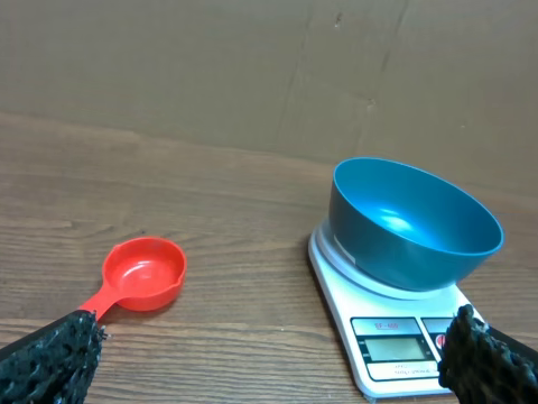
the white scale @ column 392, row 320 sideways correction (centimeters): right 10.1
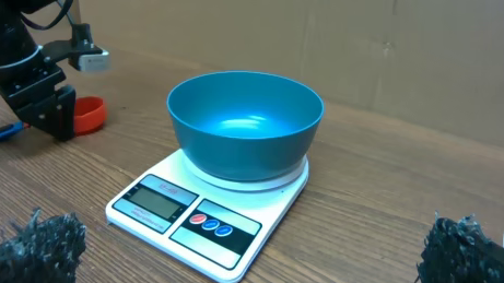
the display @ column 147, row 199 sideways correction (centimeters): left 11.1
